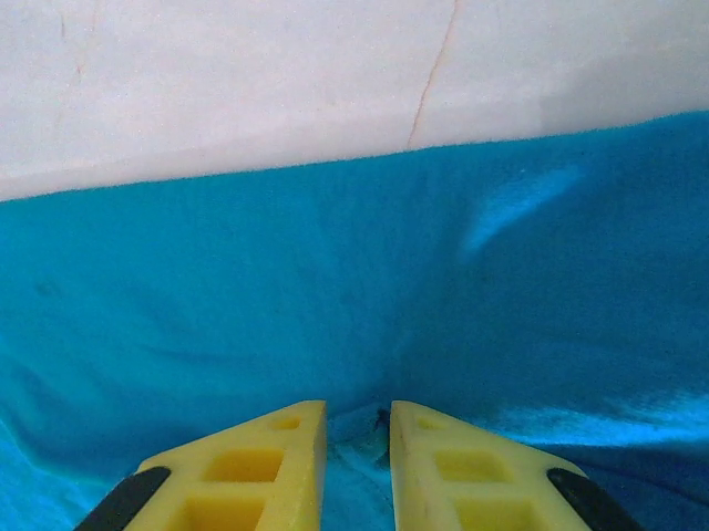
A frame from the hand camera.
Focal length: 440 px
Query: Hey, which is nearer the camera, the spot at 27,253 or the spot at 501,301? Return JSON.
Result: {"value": "spot at 501,301"}
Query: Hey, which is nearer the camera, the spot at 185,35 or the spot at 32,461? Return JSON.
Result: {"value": "spot at 185,35"}
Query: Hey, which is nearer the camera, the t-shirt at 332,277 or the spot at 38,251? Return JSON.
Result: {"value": "t-shirt at 332,277"}
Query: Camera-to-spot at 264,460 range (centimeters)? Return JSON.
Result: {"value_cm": 7.2}
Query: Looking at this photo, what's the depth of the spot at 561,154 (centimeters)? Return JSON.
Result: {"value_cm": 7.1}
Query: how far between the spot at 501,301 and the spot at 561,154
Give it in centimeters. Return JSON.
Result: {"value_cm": 2.9}
